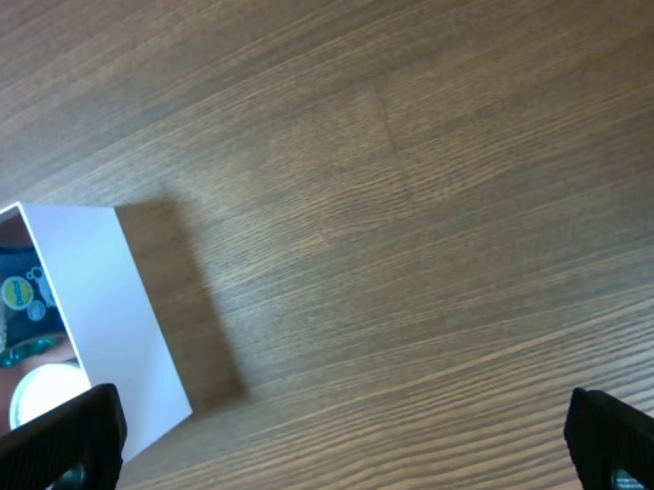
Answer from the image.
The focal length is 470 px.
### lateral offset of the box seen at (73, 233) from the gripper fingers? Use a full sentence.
Measured sideways from the fingers, the position of the box is 211 mm left.

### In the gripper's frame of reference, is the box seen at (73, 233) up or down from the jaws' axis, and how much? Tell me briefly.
It's 67 mm down in the gripper's frame.

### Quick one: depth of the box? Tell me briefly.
The box is at a depth of 340 mm.

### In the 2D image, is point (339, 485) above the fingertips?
No.

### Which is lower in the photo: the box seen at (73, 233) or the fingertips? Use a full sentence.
The fingertips are lower in the photo.

